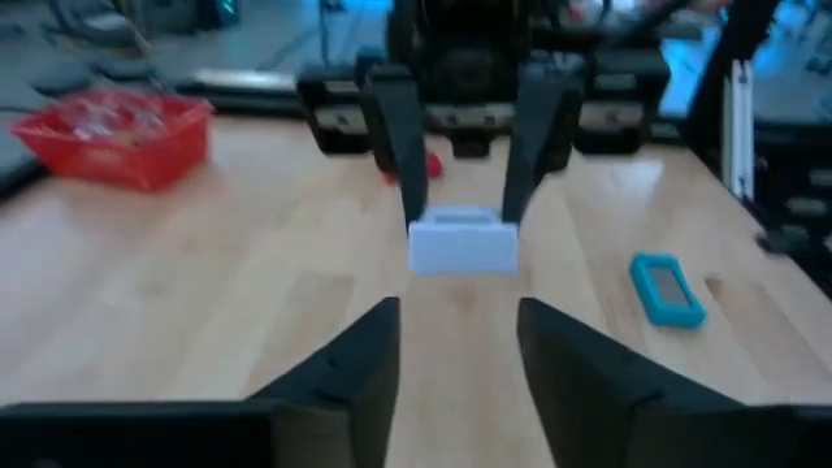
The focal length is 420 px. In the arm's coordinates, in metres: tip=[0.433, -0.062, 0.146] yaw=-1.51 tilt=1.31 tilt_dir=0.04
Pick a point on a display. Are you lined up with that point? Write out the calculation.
Display: pixel (464, 243)
Where the gripper would land if lowered vertically: below the picture
Gap right in the picture ≈ 0.005 m
Gap up in the picture ≈ 0.029 m
Picture right, in the arm's axes = (cos(yaw), sin(yaw)) = (cos(-1.51), sin(-1.51)) = (0.061, -0.998)
Picture up, in the arm's axes = (-sin(yaw), cos(yaw)) = (0.998, 0.061)
Move = gap right × picture right + gap up × picture up = 0.005 × (0.061, -0.998) + 0.029 × (0.998, 0.061) = (0.029, -0.003) m
New position = tip + move = (0.433, -0.062) + (0.029, -0.003) = (0.462, -0.065) m
Length of the move = √(0.029² + (-0.003)²) = 0.029 m
Lined up (within 0.02 m)? 0.029 ≥ 0.02, so no
